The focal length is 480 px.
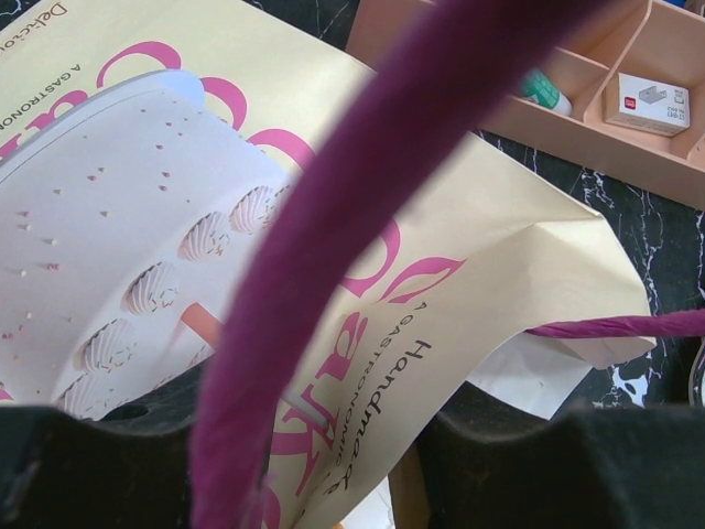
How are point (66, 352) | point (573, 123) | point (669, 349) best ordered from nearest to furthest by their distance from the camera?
point (66, 352), point (573, 123), point (669, 349)

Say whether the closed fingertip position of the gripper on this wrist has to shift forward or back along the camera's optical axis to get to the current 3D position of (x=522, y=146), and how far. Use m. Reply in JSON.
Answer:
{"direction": "forward", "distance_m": 0.204}

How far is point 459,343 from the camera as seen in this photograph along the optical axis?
0.320 ft

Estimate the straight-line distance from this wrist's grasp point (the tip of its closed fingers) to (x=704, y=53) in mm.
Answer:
325

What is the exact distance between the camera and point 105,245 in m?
0.13

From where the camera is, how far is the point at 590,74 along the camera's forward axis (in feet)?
1.02

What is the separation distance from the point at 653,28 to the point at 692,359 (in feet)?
0.74

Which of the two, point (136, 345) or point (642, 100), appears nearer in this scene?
point (136, 345)

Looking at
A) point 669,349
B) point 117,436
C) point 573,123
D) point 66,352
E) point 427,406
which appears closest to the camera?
point 117,436

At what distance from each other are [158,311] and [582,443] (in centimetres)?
12.0

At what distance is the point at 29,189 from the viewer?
129 millimetres

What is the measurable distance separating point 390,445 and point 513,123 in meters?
0.30

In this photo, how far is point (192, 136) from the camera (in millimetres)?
143

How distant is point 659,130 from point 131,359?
36.7cm

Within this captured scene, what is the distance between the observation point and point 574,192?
355 millimetres

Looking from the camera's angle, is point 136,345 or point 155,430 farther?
point 136,345

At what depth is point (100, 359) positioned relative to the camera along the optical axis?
127 mm

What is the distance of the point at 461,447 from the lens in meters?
0.06

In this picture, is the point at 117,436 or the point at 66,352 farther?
the point at 66,352

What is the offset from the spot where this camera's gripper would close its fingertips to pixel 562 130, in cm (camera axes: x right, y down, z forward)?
(15.0, -11.1, 17.8)

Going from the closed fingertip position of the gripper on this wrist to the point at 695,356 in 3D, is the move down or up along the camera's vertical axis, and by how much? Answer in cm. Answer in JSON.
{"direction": "down", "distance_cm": 4.5}

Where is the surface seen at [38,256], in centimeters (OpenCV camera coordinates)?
(-8.5, -0.2, 12.5)

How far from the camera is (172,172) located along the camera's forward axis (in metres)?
0.14

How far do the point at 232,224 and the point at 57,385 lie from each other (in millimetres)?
64

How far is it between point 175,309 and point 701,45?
35.6 cm

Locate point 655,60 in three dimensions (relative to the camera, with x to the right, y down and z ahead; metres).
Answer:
(0.202, -0.136, 0.324)

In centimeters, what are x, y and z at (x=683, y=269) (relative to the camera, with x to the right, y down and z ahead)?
(24.6, 0.4, 36.0)
